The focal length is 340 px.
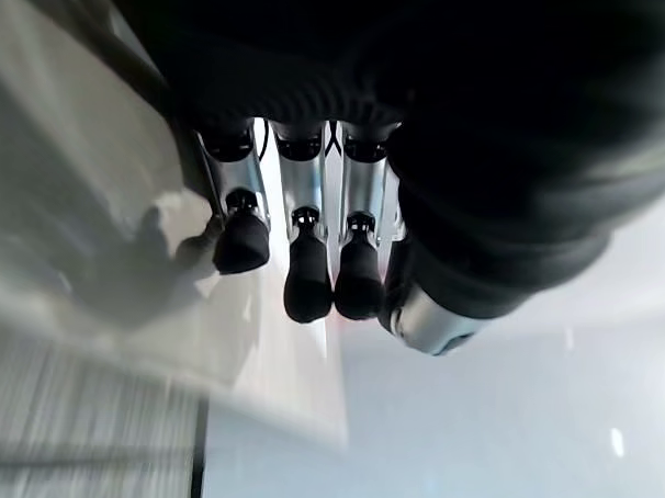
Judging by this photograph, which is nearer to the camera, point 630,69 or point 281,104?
point 630,69

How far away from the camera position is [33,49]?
8.9 centimetres

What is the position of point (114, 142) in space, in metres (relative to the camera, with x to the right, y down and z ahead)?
(-0.069, -0.033, 0.113)

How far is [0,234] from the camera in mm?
78

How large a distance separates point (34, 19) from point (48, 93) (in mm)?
18

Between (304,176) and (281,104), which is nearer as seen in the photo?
(281,104)

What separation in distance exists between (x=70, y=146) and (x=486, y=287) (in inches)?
4.48

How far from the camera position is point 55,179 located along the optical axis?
0.092 metres

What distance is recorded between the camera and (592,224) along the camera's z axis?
0.062 metres

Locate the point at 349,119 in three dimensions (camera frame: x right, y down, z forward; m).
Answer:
(0.004, -0.030, 0.081)

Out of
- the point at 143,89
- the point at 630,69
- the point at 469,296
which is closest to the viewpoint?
the point at 630,69

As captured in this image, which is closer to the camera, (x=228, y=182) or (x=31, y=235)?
(x=31, y=235)

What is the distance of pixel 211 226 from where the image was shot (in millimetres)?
161

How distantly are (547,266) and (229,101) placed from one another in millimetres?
79

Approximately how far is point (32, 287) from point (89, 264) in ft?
0.056

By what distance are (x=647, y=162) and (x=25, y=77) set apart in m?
0.130

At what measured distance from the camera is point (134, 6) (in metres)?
0.071

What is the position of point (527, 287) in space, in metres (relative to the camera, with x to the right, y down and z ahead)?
(0.042, 0.008, 0.073)

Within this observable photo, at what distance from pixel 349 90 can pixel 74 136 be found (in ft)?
0.262

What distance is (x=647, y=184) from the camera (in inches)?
2.23

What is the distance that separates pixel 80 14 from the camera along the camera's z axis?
104 millimetres

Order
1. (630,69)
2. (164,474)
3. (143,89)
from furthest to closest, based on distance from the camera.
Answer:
1. (164,474)
2. (143,89)
3. (630,69)

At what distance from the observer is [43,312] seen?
8.8cm
